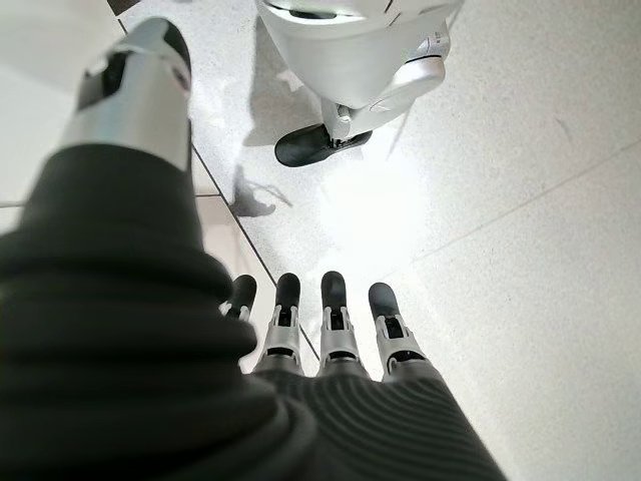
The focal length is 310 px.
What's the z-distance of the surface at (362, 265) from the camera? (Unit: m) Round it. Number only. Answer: 0.60
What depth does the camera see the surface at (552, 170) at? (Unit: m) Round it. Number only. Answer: 0.61
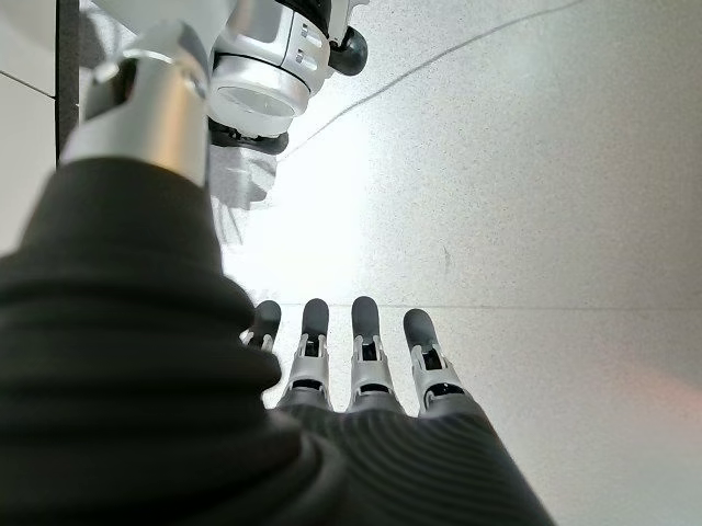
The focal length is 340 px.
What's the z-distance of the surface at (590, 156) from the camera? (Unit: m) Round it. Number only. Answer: 0.68
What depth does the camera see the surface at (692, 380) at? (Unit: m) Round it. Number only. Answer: 0.81
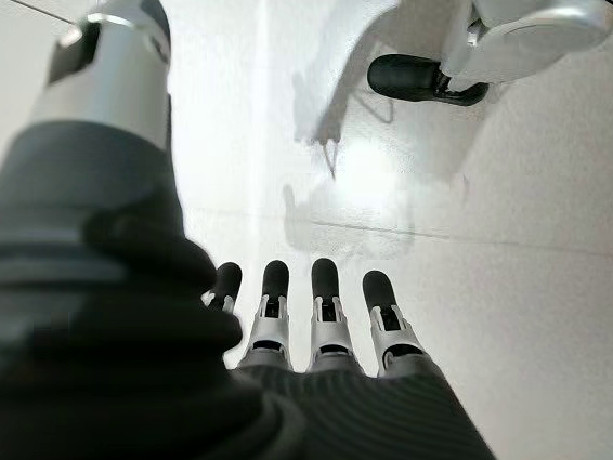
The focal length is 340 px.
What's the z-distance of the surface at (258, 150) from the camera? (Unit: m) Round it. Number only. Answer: 0.63
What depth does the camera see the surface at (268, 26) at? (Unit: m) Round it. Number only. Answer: 0.57
